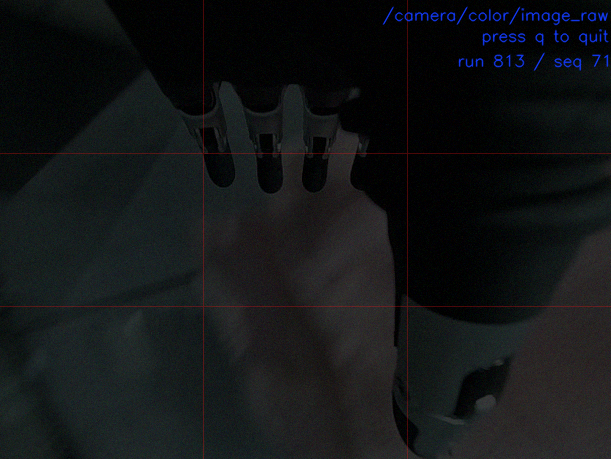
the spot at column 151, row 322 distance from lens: 393 mm
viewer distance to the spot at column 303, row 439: 318 mm
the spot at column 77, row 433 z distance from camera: 537 mm
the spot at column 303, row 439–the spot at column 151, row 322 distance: 229 mm
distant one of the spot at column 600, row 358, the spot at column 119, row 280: The spot at column 119, row 280
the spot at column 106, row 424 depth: 486 mm
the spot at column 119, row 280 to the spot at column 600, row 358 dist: 478 mm
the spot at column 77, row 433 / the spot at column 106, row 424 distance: 111 mm
